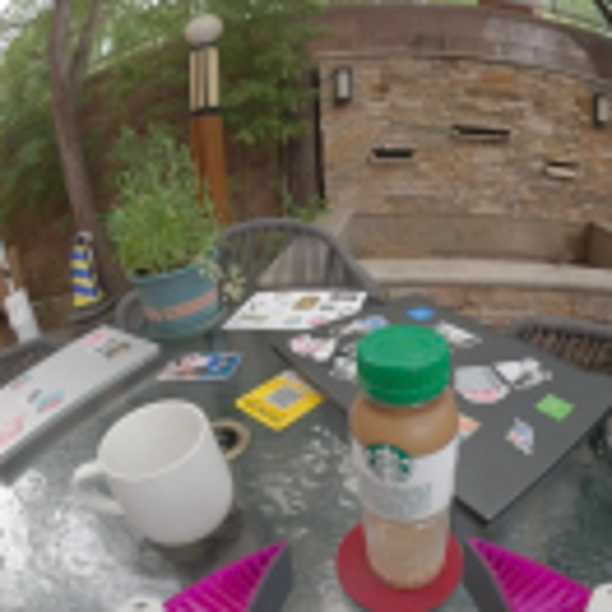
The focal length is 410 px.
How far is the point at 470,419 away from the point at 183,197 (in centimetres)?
51.8

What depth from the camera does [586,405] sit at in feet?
1.04

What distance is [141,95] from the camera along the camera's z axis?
277.2 cm

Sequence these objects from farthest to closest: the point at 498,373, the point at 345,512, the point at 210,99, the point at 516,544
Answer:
1. the point at 210,99
2. the point at 498,373
3. the point at 345,512
4. the point at 516,544

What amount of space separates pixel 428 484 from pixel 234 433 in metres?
0.27

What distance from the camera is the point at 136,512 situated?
0.24 meters

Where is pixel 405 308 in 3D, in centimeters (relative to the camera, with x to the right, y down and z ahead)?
(14.3, 0.1, 57.6)

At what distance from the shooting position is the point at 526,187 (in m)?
2.99

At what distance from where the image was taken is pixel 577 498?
0.25 meters

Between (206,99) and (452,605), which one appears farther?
(206,99)

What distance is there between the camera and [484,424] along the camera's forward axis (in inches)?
12.66

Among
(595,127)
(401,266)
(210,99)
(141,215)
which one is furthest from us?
(595,127)

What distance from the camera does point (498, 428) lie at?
0.31 meters

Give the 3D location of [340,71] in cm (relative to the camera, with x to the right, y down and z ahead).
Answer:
(18.7, -196.5, 294.0)

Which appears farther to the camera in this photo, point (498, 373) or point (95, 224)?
point (95, 224)

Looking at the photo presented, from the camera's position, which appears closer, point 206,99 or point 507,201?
point 206,99

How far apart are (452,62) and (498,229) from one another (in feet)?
5.04

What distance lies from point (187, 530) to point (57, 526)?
0.551ft

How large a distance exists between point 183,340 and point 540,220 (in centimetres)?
336.5

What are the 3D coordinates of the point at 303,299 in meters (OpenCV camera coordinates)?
(-0.005, -0.013, 0.718)

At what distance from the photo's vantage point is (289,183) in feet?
11.02

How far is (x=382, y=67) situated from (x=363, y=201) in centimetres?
121.2

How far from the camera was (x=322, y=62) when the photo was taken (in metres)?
2.95
